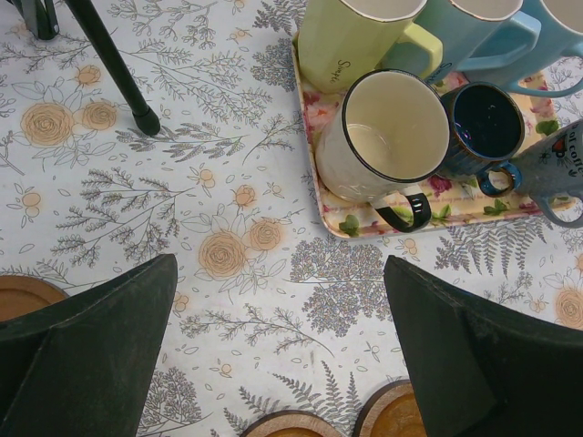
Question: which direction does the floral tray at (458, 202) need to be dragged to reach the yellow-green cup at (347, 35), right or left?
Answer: left

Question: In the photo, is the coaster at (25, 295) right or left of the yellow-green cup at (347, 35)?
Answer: left

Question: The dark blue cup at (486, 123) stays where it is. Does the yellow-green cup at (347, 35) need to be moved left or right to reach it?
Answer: right

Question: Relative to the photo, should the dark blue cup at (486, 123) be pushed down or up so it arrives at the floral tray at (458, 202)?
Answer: down

